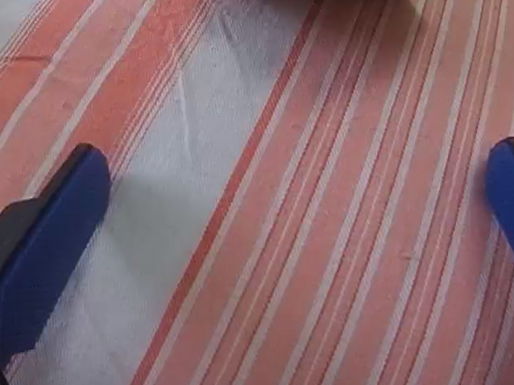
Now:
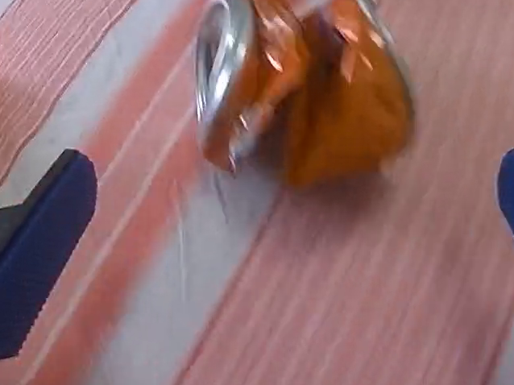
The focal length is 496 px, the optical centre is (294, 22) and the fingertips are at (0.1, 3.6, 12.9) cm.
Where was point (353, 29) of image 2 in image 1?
out of view
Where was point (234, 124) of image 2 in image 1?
out of view
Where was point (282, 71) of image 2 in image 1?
out of view
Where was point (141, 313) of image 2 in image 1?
[131, 191]
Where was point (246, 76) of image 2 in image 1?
out of view
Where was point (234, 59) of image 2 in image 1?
out of view
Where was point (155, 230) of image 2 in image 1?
[146, 84]
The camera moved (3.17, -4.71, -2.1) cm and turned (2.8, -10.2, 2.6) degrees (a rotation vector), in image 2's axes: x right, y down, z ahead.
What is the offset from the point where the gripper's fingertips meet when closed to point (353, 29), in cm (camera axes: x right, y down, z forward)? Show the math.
Same point in image 1: out of view, so can't triangulate
Depth: about 13.2 cm
Right of the camera = (x - centre x) * depth / focal length = (353 - 294) * 13.2 / 496 = 1.6 cm
Down from the camera = (y - centre y) * depth / focal length = (29 - 22) * 13.2 / 496 = 0.2 cm
Offset = (right, down, depth) - fingertips = (1.6, 0.2, 13.2) - (0.1, 3.6, 12.9) = (1.5, -3.4, 0.3) cm
If I closed now, would that point be between the fingertips? no
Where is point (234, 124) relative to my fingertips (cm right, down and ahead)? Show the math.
Same point in image 1: out of view, so can't triangulate
Depth: about 13.5 cm
Right of the camera = (x - centre x) * depth / focal length = (234 - 294) * 13.5 / 496 = -1.6 cm
Down from the camera = (y - centre y) * depth / focal length = (124 - 22) * 13.5 / 496 = 2.8 cm
Offset = (right, down, depth) - fingertips = (-1.6, 2.8, 13.5) - (0.1, 3.6, 12.9) = (-1.7, -0.8, 0.6) cm
If I closed now, would that point be between the fingertips? maybe
